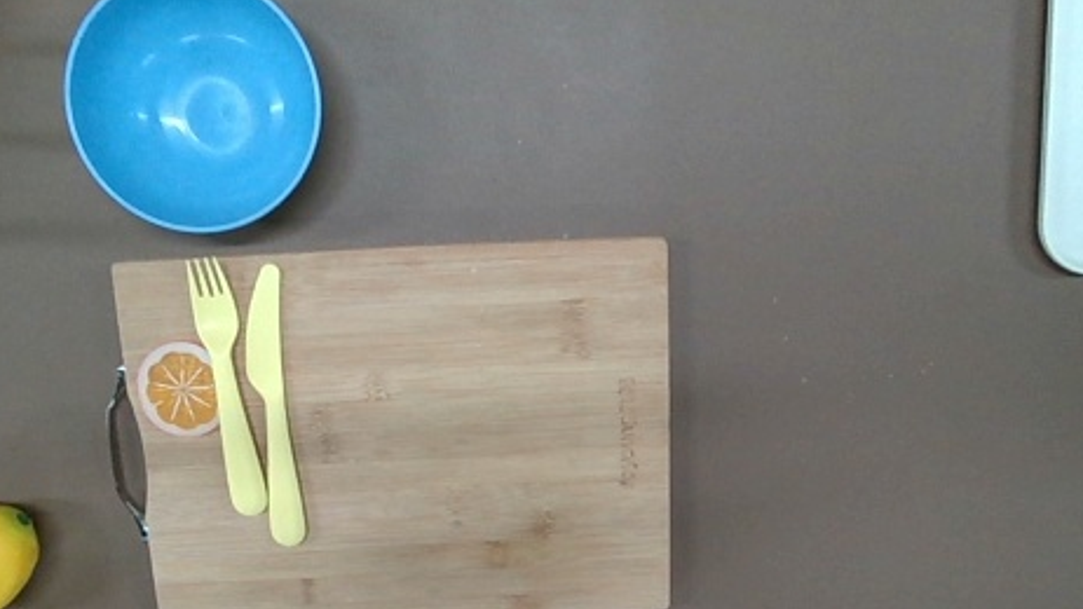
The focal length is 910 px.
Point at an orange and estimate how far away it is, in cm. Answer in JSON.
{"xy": [174, 380], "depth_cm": 54.3}
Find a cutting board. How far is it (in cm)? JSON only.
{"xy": [481, 389], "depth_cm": 55.1}
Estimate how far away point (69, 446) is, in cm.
56.6
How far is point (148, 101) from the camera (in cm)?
50.2
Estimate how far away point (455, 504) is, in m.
0.567
